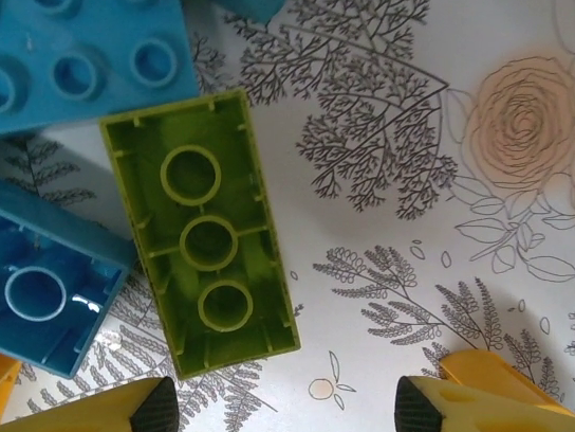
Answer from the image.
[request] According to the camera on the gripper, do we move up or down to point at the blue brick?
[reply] Up.
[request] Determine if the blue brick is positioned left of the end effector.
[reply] Yes.
